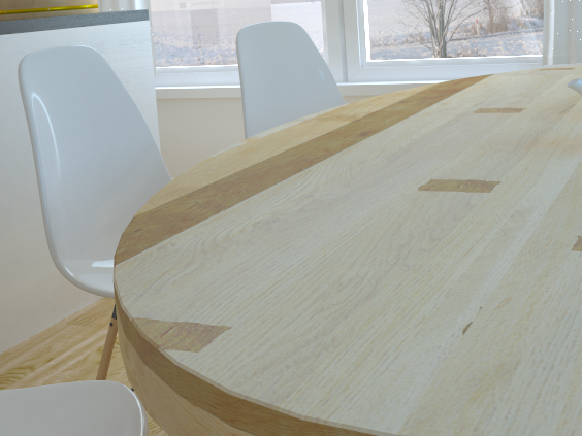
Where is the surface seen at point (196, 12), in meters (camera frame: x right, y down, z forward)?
(-0.47, -1.02, 4.46)

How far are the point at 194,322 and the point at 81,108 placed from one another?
47.7 inches

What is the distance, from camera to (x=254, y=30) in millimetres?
2444

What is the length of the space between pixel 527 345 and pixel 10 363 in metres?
2.23

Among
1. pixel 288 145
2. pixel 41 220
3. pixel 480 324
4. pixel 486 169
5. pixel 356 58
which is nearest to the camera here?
pixel 480 324

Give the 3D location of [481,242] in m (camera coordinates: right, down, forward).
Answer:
(0.18, 0.02, 0.88)

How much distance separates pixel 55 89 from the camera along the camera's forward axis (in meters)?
1.79

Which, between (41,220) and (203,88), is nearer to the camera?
(41,220)

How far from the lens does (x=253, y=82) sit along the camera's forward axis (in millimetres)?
2409

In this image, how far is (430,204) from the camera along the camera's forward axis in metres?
1.05

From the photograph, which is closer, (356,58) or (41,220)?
(41,220)

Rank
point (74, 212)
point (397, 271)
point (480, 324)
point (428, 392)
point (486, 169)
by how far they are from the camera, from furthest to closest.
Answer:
point (74, 212), point (486, 169), point (397, 271), point (480, 324), point (428, 392)

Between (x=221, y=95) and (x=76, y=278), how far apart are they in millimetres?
2779

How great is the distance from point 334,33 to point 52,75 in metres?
2.53

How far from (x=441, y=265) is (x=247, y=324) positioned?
0.66ft

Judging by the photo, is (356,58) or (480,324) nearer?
(480,324)

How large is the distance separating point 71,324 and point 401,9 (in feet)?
6.73

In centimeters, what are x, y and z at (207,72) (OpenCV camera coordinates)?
(-41, -72, 448)

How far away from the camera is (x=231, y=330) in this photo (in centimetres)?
71

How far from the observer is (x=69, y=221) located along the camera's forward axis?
1.74 m

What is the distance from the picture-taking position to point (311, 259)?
0.87 m

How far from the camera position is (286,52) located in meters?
2.53

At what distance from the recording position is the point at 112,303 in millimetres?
3076
